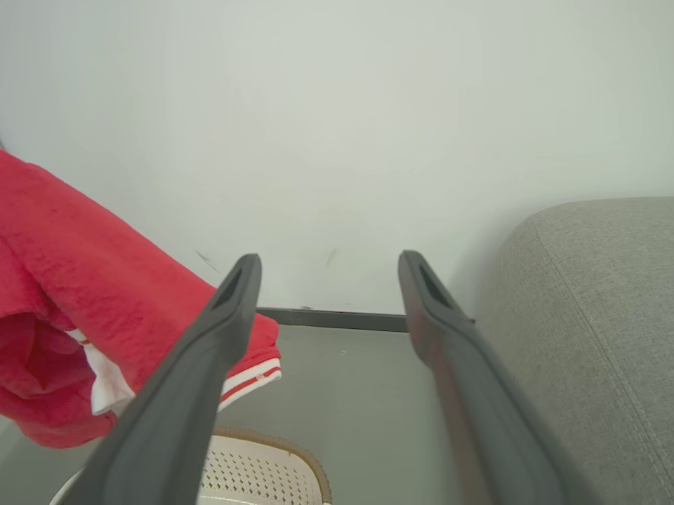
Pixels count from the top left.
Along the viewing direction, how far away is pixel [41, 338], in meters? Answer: Its depth is about 0.170 m.
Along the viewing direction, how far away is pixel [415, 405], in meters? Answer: Its depth is about 0.594 m.
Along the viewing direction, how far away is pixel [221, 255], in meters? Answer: Its depth is about 0.652 m.
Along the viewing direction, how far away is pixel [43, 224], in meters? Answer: Its depth is about 0.152 m.
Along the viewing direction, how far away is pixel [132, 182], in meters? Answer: Its depth is about 0.582 m.
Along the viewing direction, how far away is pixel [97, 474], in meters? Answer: Its depth is about 0.050 m.
